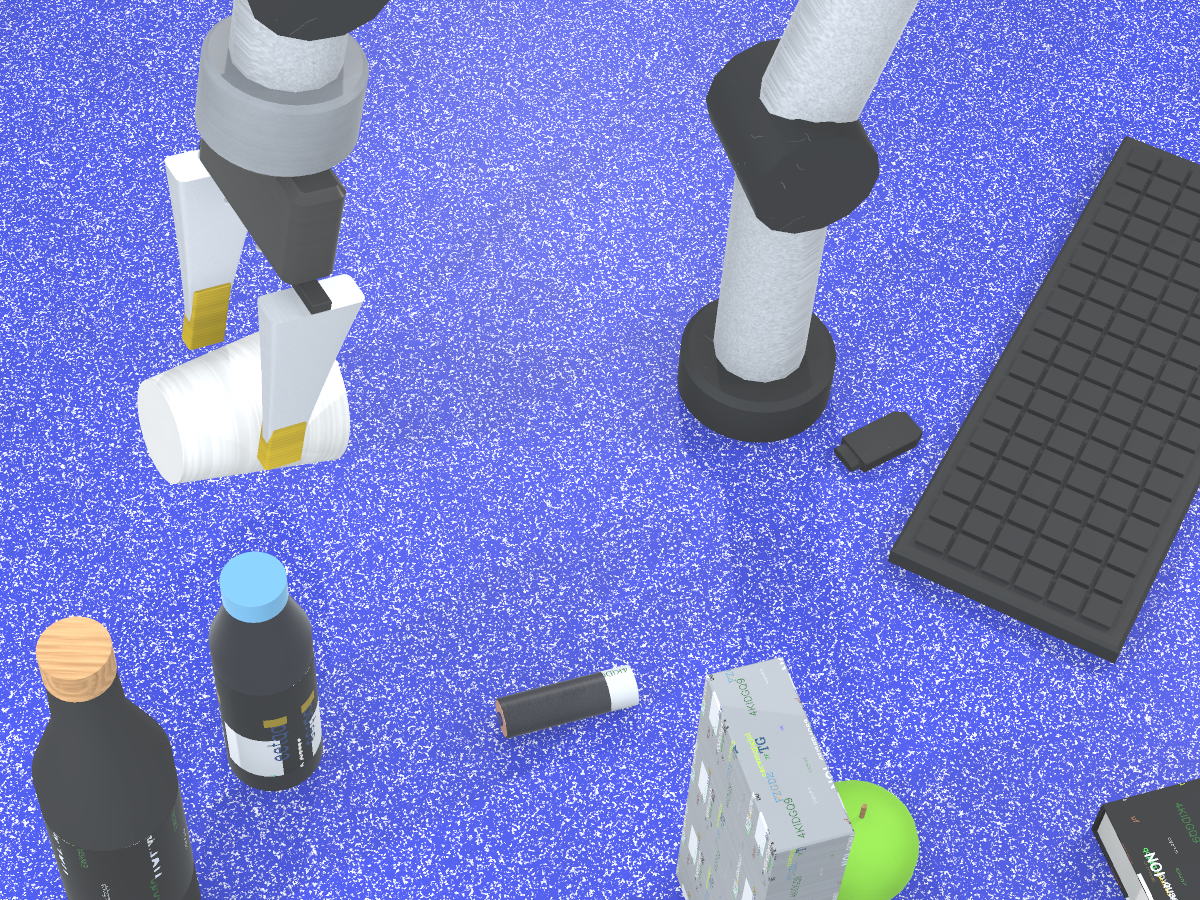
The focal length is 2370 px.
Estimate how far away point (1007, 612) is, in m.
1.249
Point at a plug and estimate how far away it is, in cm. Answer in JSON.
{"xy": [878, 442], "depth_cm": 130.8}
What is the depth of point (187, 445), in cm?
117.3
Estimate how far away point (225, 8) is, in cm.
150.6
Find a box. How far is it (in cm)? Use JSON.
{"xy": [760, 796], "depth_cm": 97.1}
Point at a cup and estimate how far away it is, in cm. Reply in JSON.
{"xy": [225, 416], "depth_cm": 117.9}
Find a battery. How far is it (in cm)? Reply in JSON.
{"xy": [567, 701], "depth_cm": 118.6}
